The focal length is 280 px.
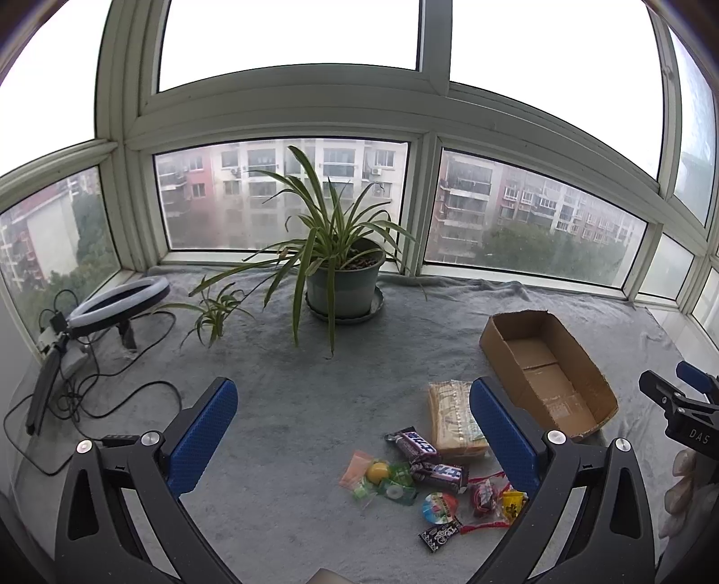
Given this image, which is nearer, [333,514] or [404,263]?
[333,514]

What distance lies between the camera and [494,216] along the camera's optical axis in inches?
23.13

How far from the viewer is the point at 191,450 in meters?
0.067

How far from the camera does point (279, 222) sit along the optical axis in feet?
2.040

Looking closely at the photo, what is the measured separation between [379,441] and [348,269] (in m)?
0.278

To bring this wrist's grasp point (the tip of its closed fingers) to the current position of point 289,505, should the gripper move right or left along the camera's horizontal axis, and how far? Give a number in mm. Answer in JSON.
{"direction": "left", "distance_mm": 71}

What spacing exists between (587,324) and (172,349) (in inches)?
36.71

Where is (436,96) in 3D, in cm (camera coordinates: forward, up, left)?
(38.9, 36.9, -14.9)

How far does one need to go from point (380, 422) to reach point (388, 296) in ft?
0.971

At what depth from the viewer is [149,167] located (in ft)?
1.634

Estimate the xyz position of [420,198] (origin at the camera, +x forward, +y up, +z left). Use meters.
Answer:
(0.519, 0.202, -0.134)

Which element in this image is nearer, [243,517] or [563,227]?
[243,517]

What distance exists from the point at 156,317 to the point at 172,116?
1.411ft

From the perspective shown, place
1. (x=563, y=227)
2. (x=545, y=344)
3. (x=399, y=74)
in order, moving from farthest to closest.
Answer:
(x=563, y=227)
(x=545, y=344)
(x=399, y=74)

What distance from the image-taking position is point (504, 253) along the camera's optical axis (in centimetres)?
64.1

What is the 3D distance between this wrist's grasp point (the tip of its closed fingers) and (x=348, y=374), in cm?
28.2

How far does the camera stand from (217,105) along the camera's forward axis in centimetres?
39.3

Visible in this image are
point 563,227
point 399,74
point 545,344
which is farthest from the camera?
point 563,227

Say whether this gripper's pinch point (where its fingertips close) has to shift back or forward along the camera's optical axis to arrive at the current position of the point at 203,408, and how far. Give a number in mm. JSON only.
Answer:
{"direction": "back", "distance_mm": 49}

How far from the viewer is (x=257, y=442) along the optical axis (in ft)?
0.970

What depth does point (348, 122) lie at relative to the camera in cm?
43.2

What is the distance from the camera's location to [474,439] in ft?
0.922

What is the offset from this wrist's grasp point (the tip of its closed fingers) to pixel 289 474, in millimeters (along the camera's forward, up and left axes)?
(136, -168, 75)

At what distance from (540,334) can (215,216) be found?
794 millimetres

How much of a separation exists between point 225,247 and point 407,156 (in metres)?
0.499

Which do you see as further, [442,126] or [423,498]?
[442,126]

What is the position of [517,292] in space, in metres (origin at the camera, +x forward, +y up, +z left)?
(0.615, 0.016, -0.414)
